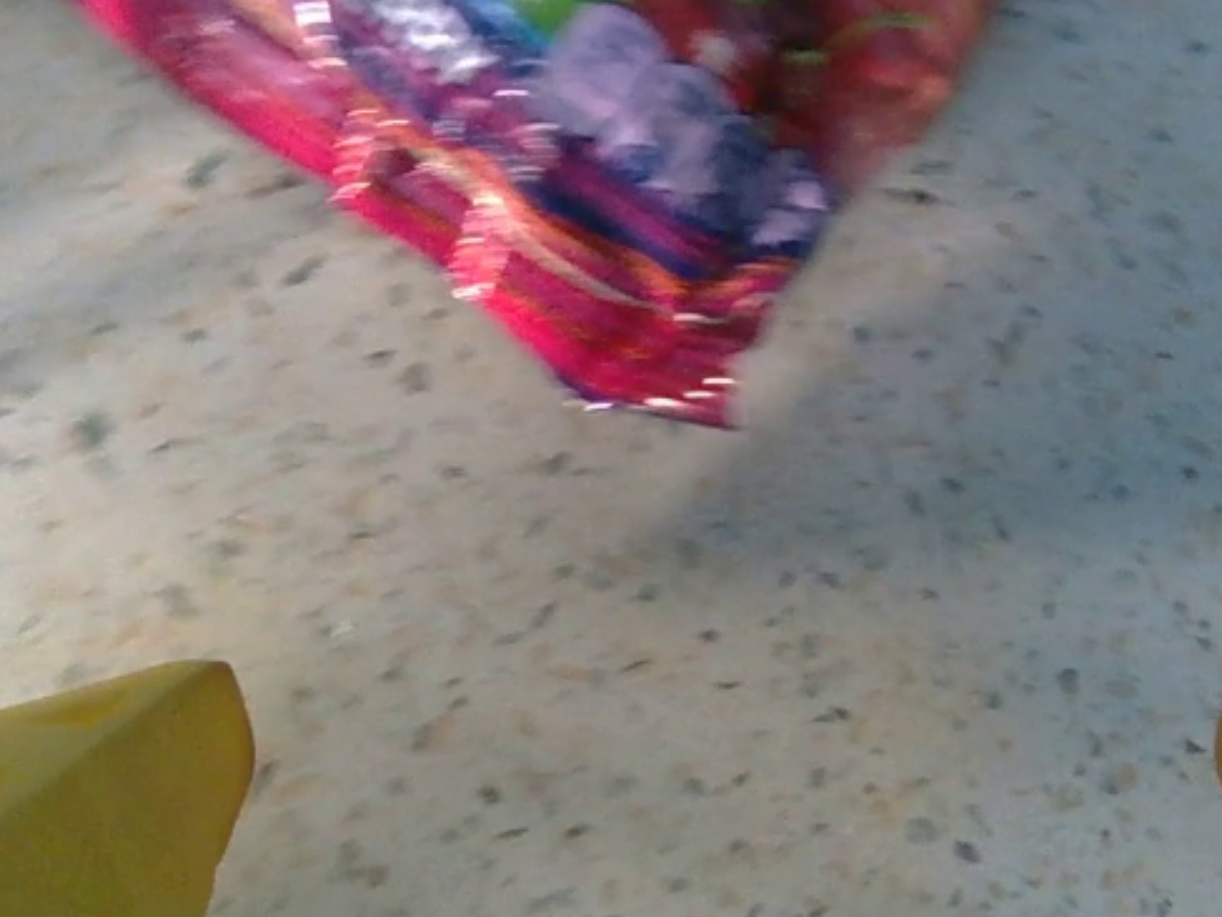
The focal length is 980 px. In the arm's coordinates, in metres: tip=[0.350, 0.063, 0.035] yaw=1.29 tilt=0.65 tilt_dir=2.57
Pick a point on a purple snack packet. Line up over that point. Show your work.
Purple snack packet: at (664, 38)
Going straight down, the gripper lands at: (688, 671)
Gap right in the picture ≈ -0.008 m
Gap up in the picture ≈ 0.060 m
Picture right, in the arm's axes = (cos(yaw), sin(yaw)) = (cos(1.29), sin(1.29)) = (0.277, 0.961)
Picture up, in the arm's axes = (-sin(yaw), cos(yaw)) = (-0.961, 0.277)
Move = gap right × picture right + gap up × picture up = -0.008 × (0.277, 0.961) + 0.060 × (-0.961, 0.277) = (-0.060, 0.009) m
Target = tip + move = (0.350, 0.063) + (-0.060, 0.009) = (0.290, 0.072) m
Length of the move = √((-0.060)² + 0.009²) = 0.061 m
Lined up already (within 0.02 m)? 0.061 ≥ 0.02, so no
